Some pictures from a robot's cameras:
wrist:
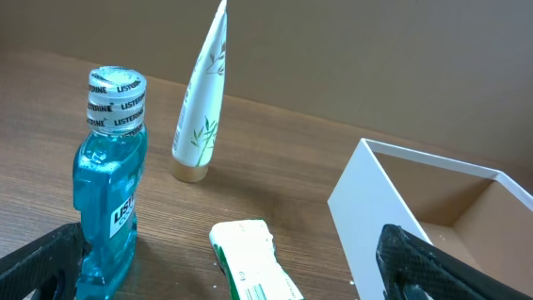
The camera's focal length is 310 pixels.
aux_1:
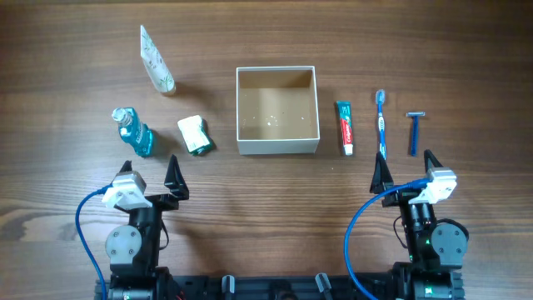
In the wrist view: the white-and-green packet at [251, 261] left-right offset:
Right: 0.016 m.
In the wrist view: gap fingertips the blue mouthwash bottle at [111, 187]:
0.102 m.
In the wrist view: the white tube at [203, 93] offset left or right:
Left: 0.029 m.
